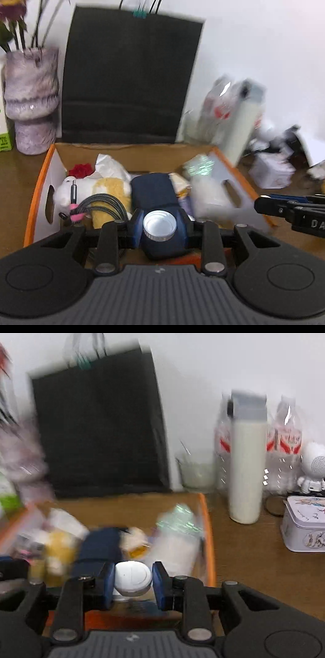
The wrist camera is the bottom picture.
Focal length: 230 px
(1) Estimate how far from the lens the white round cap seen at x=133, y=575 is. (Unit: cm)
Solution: 11.9 cm
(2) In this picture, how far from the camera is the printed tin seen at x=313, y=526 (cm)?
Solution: 29.6 cm
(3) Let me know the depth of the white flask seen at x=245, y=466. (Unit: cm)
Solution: 35.4 cm
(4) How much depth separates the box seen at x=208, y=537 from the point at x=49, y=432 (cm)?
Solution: 13.3 cm
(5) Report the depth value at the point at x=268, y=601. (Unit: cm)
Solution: 7.3 cm
